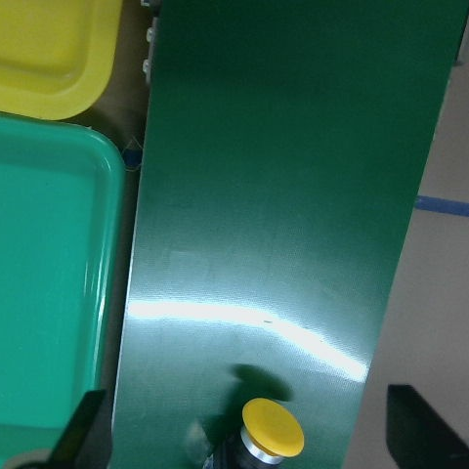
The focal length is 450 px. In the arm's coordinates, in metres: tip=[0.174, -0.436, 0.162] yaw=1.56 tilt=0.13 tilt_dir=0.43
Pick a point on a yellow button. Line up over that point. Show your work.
Yellow button: at (276, 432)
Going straight down, the gripper lands at: (223, 299)
Offset right in the image ≈ 0.027 m
Offset up in the image ≈ -0.074 m
Image right, in the arm's axes = (cos(yaw), sin(yaw)) = (cos(1.56), sin(1.56)) = (0.011, 1.000)
Image up, in the arm's axes = (-sin(yaw), cos(yaw)) = (-1.000, 0.011)
Move = offset right * image right + offset up * image up = 0.027 * (0.011, 1.000) + (-0.074) * (-1.000, 0.011) = (0.074, 0.026) m
Target = tip + move = (0.174, -0.436) + (0.074, 0.026) = (0.248, -0.410) m
Length of the move = sqrt(0.074^2 + 0.026^2) = 0.078 m
Already lined up (within 0.02 m)? 0.078 >= 0.02, so no
